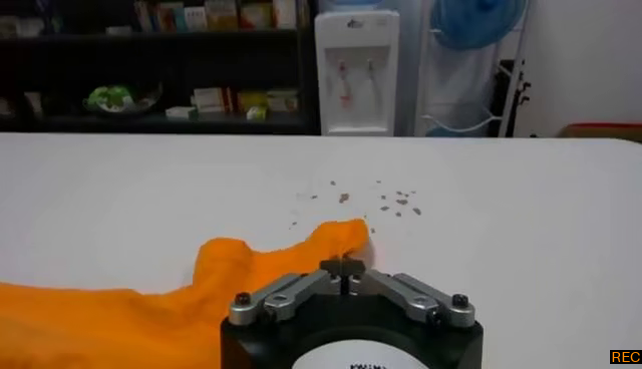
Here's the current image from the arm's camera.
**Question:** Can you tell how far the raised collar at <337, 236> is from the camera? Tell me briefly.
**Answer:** Its depth is about 0.266 m.

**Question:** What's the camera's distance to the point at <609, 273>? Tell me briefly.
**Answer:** Approximately 0.229 m.

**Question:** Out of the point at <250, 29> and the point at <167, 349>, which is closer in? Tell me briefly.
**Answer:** The point at <167, 349>, by the look of it.

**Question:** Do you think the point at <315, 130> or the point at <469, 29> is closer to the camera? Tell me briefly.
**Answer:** It looks like the point at <469, 29> is nearer.

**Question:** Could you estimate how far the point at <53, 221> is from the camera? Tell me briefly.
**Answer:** Its depth is about 0.326 m.

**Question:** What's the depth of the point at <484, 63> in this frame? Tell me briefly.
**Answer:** 1.493 m, roughly.

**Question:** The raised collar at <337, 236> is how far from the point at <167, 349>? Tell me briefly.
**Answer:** Around 0.143 m, point to point.

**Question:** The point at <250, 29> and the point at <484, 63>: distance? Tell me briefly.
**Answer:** Just about 1.035 m.

